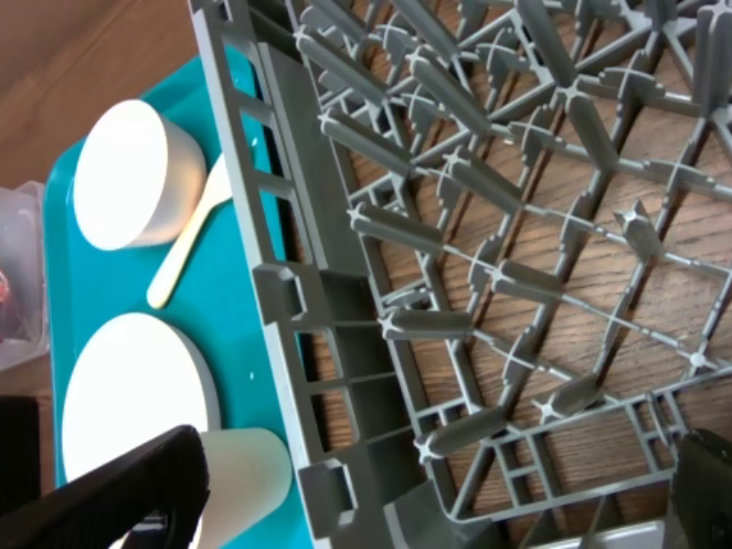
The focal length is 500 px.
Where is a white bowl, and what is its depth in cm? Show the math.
Pixel: (141, 173)
Endpoints: (102, 249), (167, 120)
Apparent span = √((167 − 102)² + (249 − 120)²) = 144 px
Real span ≈ 11.3 cm
Depth = focal length × real span ÷ apparent span = 500 × 11.3 ÷ 144 = 39.2 cm
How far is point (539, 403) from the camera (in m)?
0.174
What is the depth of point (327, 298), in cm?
26.9
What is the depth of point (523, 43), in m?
0.276
